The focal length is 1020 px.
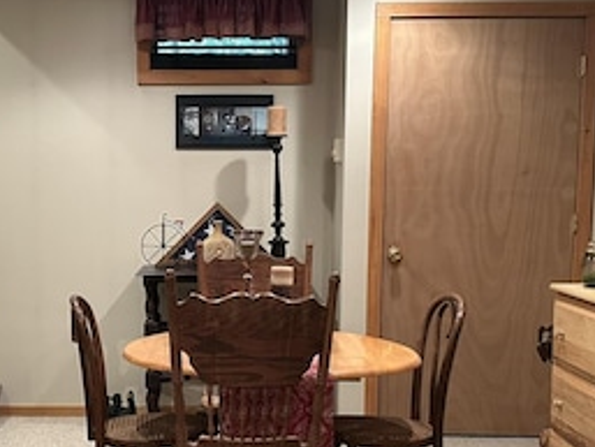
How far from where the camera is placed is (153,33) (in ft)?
17.3

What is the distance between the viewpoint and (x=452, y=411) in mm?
5155

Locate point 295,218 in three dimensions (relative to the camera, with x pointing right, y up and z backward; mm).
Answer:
(-18, 20, -5491)

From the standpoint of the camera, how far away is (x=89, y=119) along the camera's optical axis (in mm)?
5394

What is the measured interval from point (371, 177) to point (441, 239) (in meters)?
0.46

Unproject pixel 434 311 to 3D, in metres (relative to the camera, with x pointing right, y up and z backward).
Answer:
(0.47, -0.31, -3.59)

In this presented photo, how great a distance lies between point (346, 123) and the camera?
5048mm

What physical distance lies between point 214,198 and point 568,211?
1.78 m

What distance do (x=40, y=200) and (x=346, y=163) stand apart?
1.64 m

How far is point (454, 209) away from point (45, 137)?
215 centimetres

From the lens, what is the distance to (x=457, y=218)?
16.7 ft

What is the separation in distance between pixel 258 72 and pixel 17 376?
2.07 meters

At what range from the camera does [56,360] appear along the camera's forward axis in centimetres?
541

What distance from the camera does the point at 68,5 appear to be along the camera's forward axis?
537cm

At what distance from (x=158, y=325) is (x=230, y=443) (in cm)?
248

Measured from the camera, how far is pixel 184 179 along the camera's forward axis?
545 cm

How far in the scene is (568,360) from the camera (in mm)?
3830

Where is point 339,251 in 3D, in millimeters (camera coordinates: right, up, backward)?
(207, -146, -5256)
